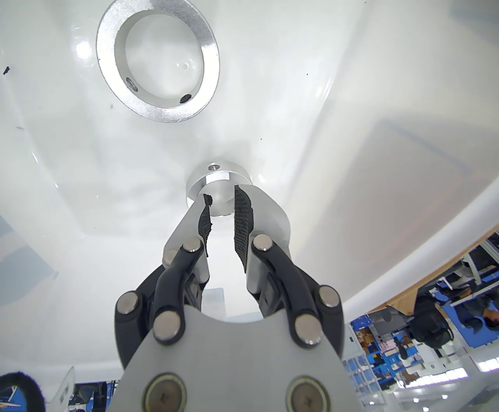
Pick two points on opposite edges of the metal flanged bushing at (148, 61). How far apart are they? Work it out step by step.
True size ~ 4.9 cm
Edges: (98, 61), (219, 61)
Size in the image = 219 - 98 = 121 px
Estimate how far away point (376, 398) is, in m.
3.025
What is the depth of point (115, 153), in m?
0.115
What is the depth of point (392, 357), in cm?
341.7
